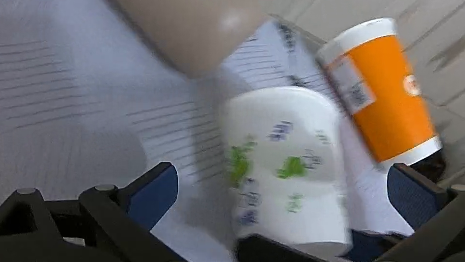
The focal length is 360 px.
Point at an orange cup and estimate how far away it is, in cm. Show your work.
Pixel: (367, 66)
Edge pixels: (346, 109), (417, 82)
Span in pixels = sqrt((417 - 346)^2 + (109 - 82)^2) = 76 px
Physical span ≈ 7.1 cm
Depth = focal length * physical span / span in pixels = 360 * 7.1 / 76 = 33.6 cm
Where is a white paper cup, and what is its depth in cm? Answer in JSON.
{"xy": [305, 195], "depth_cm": 15.1}
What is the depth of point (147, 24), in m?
0.20
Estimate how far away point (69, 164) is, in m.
0.14
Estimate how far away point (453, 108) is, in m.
1.08
